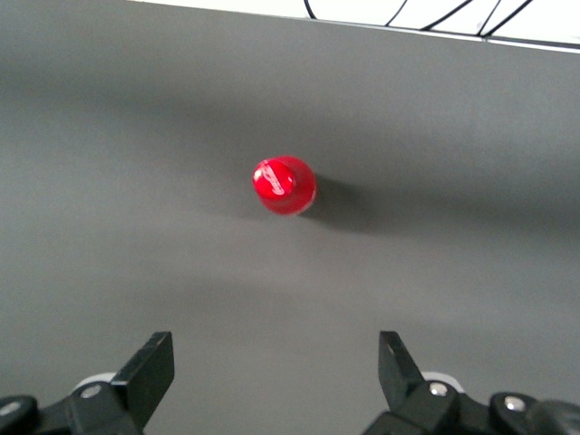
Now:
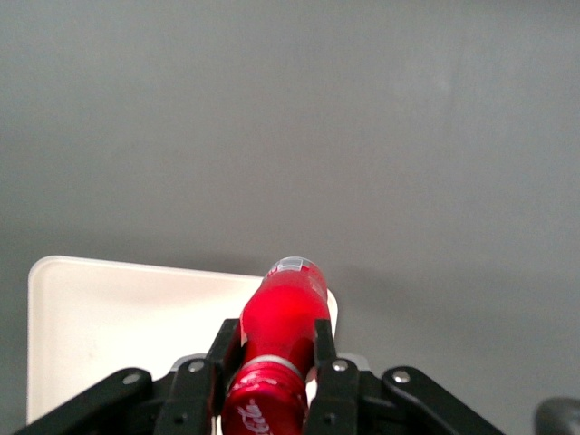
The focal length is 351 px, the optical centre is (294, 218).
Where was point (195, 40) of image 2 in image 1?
[195, 314]
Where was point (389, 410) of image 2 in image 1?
on the gripper
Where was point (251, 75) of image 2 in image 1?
[245, 346]
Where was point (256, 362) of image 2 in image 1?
moved
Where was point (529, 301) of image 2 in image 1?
out of view
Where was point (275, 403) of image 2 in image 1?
moved
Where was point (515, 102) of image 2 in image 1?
[503, 376]
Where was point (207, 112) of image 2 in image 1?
[203, 377]
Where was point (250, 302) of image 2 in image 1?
moved
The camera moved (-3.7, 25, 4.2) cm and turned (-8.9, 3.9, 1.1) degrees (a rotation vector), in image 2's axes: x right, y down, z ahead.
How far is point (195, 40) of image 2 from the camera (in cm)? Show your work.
In image 1: (195, 314)
Lens distortion: small
Without the rotation = (195, 314) rotated by (8.9, -3.9, -1.1) degrees = (173, 261)
Disparity in y = 261 - 40 = 221 px
Pixels from centre = 261 - 218 = 43 px
Depth = (focal length * move down - pixels from centre * move ahead) / disparity = (351 * 25 - 43 * 4.2) / 221 = (8775 - 180.6) / 221 = 8594.4 / 221 = 38.9 cm
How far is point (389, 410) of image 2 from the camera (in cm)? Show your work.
In image 1: it moves with the camera, so can't triangulate
Estimated depth: about 9.5 cm
